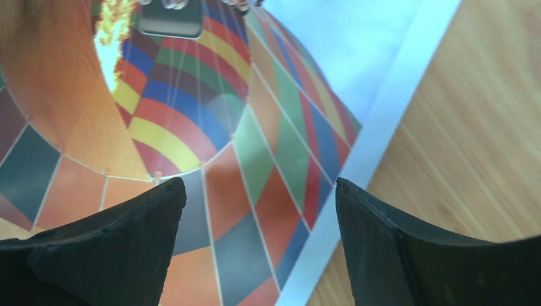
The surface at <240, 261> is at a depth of 0.172 m.
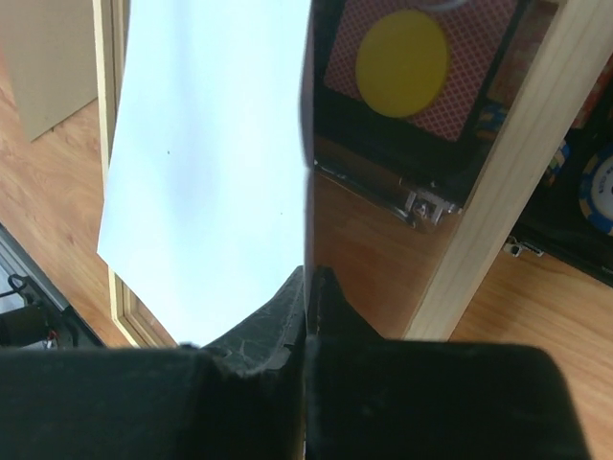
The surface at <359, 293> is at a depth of 0.276 m.
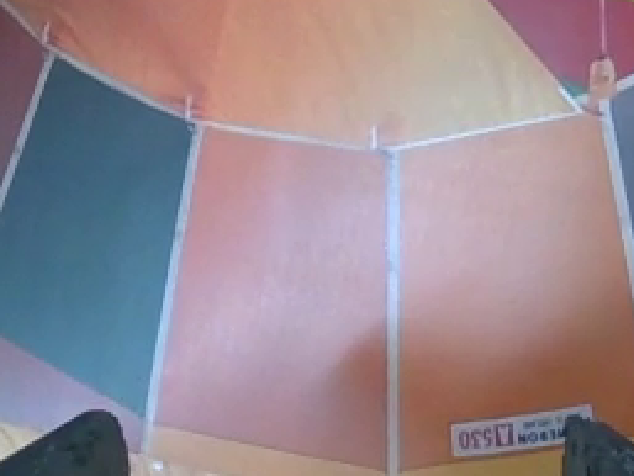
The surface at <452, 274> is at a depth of 0.179 m.
